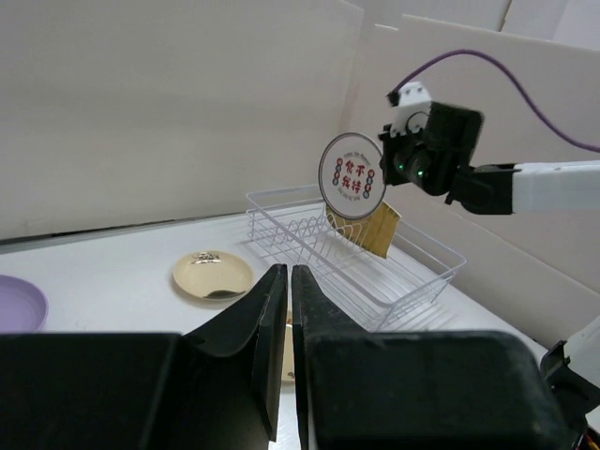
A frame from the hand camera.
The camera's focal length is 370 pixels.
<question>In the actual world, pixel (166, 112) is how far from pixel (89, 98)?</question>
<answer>Around 14cm.</answer>
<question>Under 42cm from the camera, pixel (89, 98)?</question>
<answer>No.</answer>
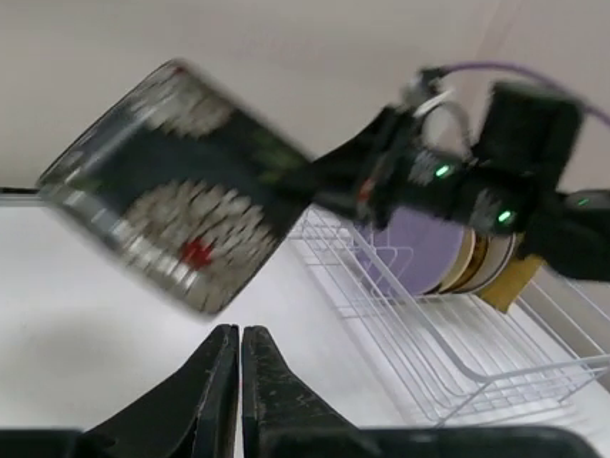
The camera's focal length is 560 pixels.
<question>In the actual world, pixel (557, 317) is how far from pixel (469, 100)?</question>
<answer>Around 42cm.</answer>
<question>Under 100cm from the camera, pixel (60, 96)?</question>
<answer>Yes.</answer>
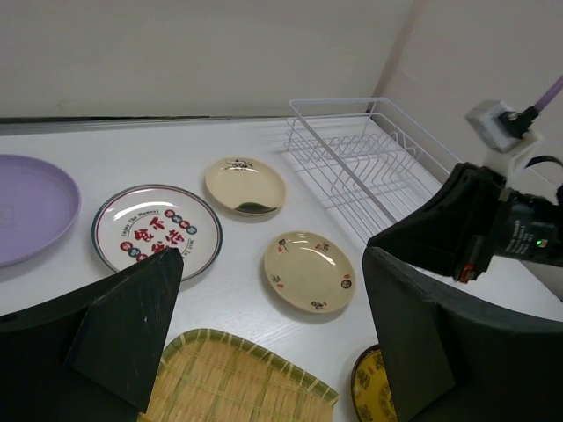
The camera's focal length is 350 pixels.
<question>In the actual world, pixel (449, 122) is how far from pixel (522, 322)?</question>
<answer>Around 93cm.</answer>
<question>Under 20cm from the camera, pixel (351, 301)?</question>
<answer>No.</answer>
